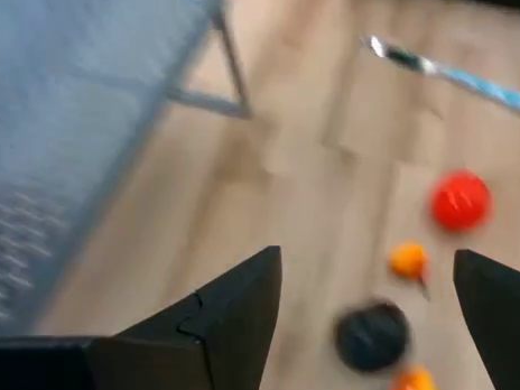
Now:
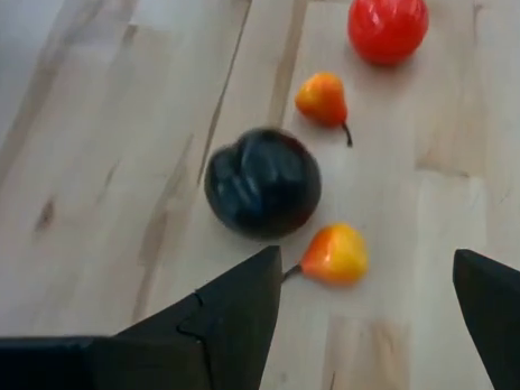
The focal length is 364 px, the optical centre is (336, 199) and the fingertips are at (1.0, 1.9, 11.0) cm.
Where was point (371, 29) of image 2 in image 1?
[450, 212]
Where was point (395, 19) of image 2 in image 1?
[467, 207]
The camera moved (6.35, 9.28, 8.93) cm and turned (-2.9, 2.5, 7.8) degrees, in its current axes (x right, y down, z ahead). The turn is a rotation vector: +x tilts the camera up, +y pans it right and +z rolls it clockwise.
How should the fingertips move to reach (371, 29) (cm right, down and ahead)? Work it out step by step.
In image 1: (450, 212)
Lens distortion: small
Without the rotation = (450, 212) rotated by (2.9, -2.5, -7.8) degrees = (432, 179)
Parallax in y = 179 - 29 = 150 px
Pixels from centre = 179 - 199 = -20 px
Depth = (focal length × move down - pixels from centre × move ahead) / parallax = (364 × 9.28 - (-20) × 8.93) / 150 = (3377.92 - (-178.6)) / 150 = 3556.52 / 150 = 23.7 cm
Right of the camera = (x - centre x) × depth / focal length = (371 - 336) × 23.7 / 364 = 2.3 cm
Down from the camera = (y - centre y) × depth / focal length = (29 - 199) × 23.7 / 364 = -11.1 cm
Offset = (right, down, depth) - fingertips = (2.3, -11.1, 23.7) - (1.0, 1.9, 11.0) = (1.3, -13.0, 12.7) cm
Between the fingers? no
